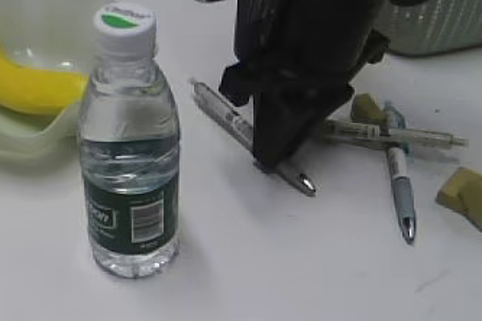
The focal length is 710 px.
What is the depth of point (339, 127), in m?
0.530
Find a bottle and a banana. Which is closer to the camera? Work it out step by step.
Bottle: pixel (128, 122), depth: about 36.9 cm
Banana: pixel (31, 91), depth: about 53.6 cm
Comparison: 36.9 < 53.6
Answer: bottle
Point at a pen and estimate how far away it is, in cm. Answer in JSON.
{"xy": [214, 106], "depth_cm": 56.6}
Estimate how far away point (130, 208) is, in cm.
40.3
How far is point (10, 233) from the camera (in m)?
0.483
